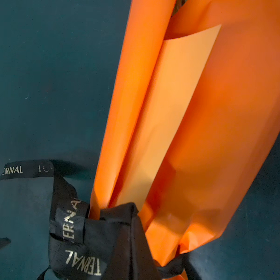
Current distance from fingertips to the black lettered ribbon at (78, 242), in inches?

Approximately 2 in

